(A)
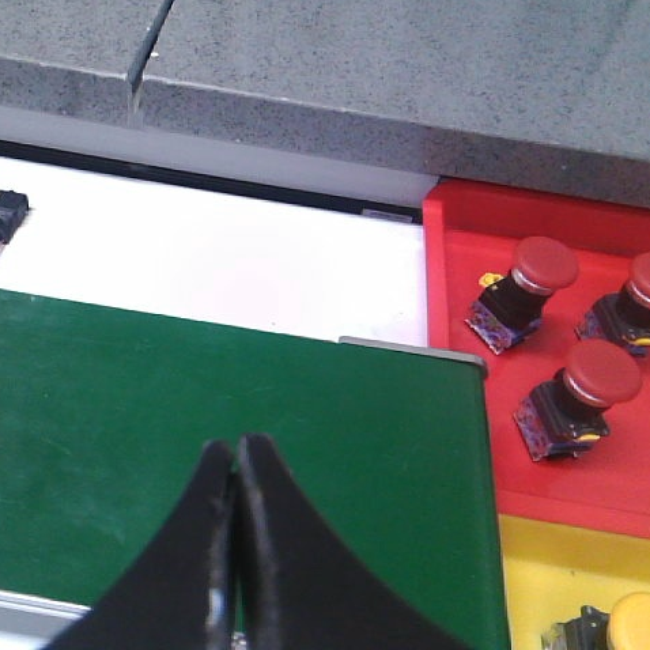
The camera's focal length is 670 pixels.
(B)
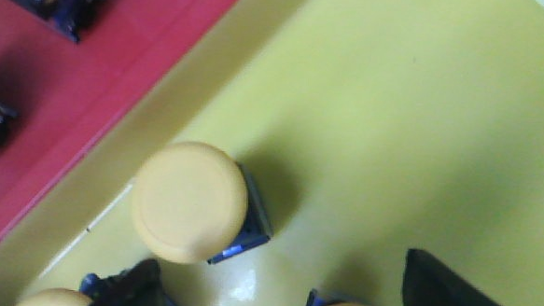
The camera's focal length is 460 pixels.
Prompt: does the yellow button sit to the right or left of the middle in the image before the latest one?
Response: Right.

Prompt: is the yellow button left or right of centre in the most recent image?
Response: Left.

